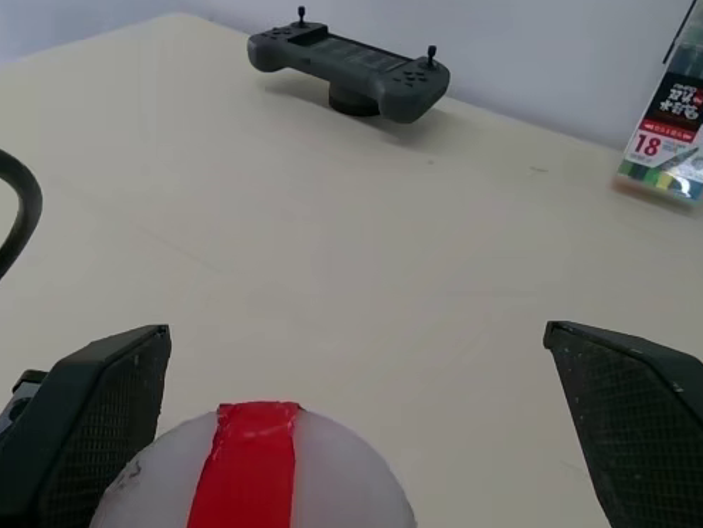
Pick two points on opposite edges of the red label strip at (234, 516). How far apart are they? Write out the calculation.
True size ~ 1.1 cm
Opposite edges: (190, 513), (289, 521)
Size in pixels = sqrt((289 - 190)**2 + (521 - 513)**2) = 99 px
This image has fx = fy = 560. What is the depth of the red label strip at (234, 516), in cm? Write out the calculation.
Depth = focal length * true size / size in pixels = 560 * 1.1 / 99 = 6.2 cm
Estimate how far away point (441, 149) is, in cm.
53.9
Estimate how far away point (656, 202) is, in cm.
49.3
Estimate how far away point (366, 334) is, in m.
0.343
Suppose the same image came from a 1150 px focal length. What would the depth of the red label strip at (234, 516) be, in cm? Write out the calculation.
Depth = focal length * true size / size in pixels = 1150 * 1.1 / 99 = 12.8 cm
